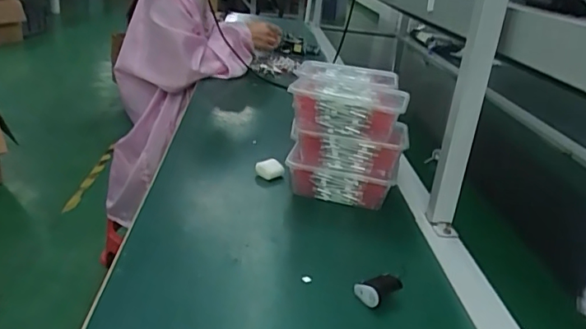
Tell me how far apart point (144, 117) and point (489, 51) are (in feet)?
3.290

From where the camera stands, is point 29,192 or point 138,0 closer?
point 138,0

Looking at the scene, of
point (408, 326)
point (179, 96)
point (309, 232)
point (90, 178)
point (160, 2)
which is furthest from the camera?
point (90, 178)

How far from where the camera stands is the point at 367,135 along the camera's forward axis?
0.709 m

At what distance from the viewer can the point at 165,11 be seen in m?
1.234

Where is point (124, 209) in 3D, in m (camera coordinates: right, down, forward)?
(-0.529, 0.141, 1.599)

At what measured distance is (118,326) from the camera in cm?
49.4

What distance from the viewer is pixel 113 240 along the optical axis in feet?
5.375

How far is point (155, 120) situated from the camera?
1413 millimetres

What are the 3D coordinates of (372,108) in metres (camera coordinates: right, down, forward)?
(0.107, -0.076, 0.685)

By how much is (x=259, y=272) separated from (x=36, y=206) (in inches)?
72.00

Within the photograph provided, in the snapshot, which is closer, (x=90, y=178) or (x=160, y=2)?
(x=160, y=2)

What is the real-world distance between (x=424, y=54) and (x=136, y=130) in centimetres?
123.4

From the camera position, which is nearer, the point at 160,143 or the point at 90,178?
the point at 160,143

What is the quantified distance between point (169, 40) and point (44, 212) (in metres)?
1.172

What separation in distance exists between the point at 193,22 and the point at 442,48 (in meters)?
1.051

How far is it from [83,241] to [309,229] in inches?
59.98

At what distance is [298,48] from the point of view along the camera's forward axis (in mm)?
1640

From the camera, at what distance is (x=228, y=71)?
1334 millimetres

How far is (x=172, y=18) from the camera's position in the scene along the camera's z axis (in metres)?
1.228

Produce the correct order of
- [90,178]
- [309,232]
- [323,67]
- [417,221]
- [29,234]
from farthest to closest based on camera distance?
[90,178] → [29,234] → [323,67] → [417,221] → [309,232]

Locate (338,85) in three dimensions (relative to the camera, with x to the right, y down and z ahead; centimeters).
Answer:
(7.0, -12.1, 77.6)

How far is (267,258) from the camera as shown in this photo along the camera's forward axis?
0.611 m
